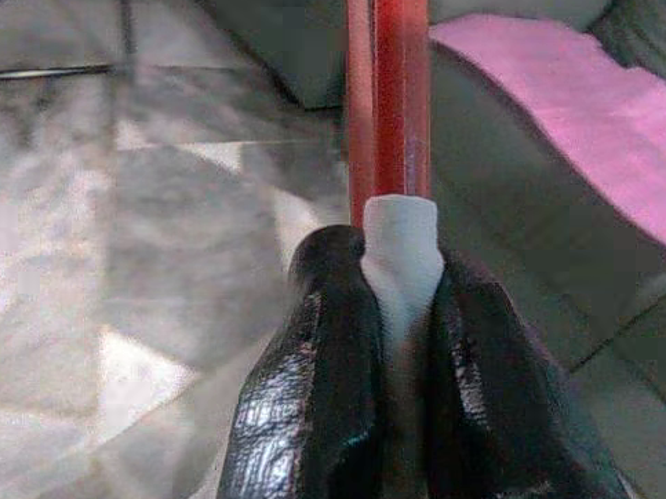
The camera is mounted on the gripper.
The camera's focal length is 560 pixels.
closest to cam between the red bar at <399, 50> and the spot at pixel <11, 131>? the red bar at <399, 50>
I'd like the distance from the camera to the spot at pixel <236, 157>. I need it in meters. ~1.182 meters
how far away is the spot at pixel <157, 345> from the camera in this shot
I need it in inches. ~33.8 inches
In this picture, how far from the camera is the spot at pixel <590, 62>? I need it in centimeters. ~97.3 centimeters
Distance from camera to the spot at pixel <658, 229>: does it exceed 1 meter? no
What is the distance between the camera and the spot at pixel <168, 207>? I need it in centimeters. ~103.3 centimeters
